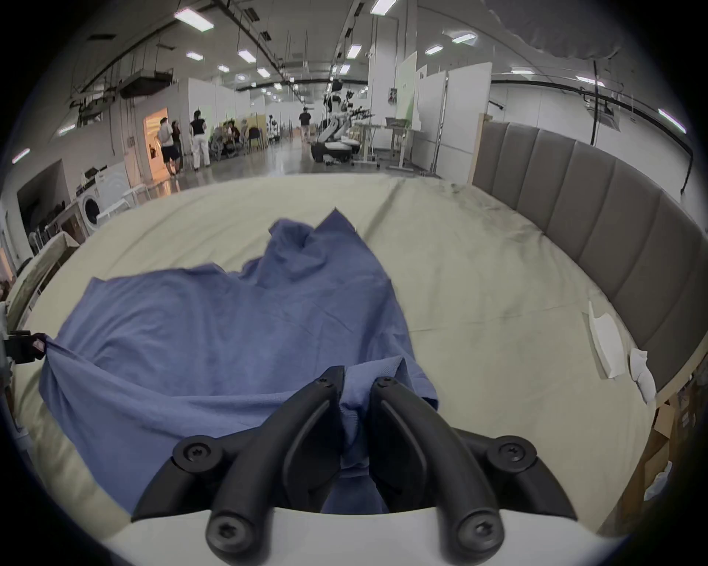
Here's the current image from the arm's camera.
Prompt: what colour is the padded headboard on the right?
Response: The headboard is grey.

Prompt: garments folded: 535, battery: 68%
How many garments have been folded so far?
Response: 535 garments have been folded so far.

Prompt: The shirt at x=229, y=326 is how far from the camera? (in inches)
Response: 7.8 in

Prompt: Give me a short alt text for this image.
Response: Fisheye view of a black gripper holding fabric over a bed in a large, busy indoor workspace.

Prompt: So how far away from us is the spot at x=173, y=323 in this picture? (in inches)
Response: 7.4 in

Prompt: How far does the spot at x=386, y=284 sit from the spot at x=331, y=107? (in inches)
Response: 153.3 in

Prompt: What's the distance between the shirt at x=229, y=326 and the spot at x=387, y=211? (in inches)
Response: 15.5 in

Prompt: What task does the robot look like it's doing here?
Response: It seems to be handling a garment laid out on the bed, possibly to fold or straighten it.

